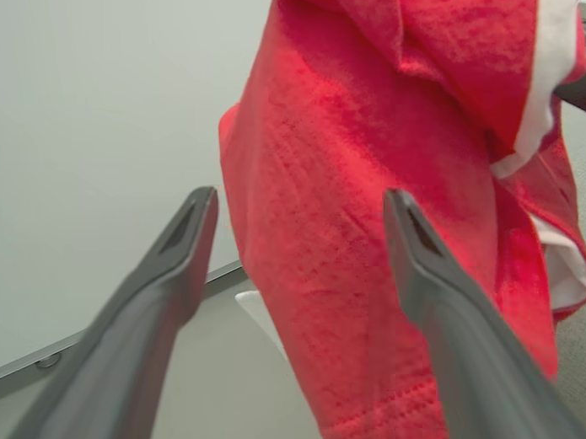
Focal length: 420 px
estimated depth of pixel (x=426, y=134) ... 0.13 metres
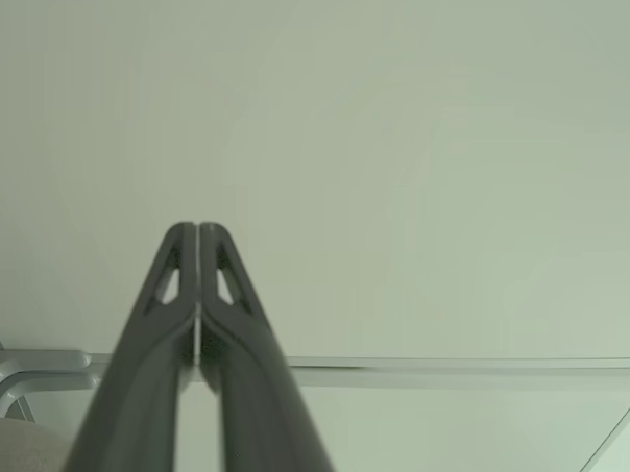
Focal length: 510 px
estimated depth of pixel (x=481, y=47) ... 0.58 metres
